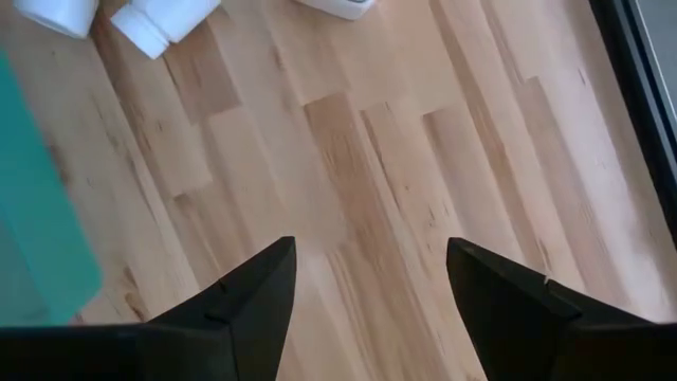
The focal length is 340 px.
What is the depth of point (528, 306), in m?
0.067
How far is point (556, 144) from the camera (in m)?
0.304
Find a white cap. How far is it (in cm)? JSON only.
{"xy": [130, 20], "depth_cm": 23.5}
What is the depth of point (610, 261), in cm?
31.2
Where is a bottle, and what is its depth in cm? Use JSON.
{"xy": [156, 21], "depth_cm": 23.8}
